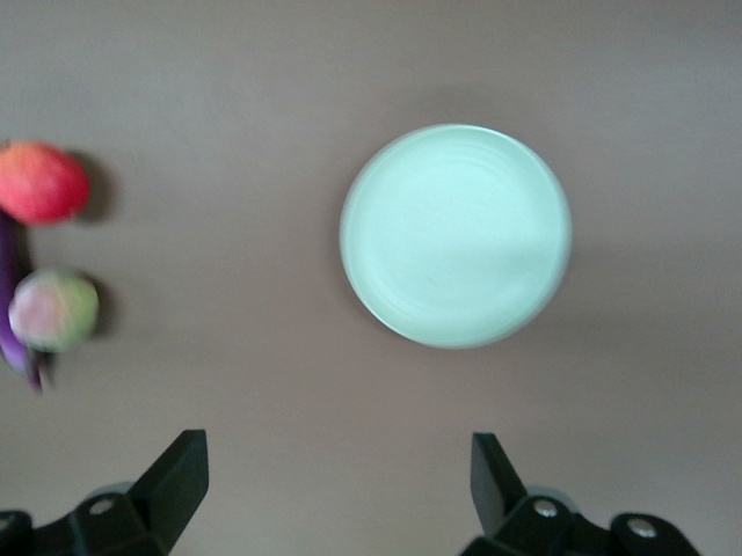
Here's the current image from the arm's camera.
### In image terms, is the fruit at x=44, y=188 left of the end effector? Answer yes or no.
Yes

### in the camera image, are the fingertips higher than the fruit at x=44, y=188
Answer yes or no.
No

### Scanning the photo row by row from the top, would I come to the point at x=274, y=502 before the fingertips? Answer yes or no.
No

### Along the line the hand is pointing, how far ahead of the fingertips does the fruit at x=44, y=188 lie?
Approximately 27.0 cm

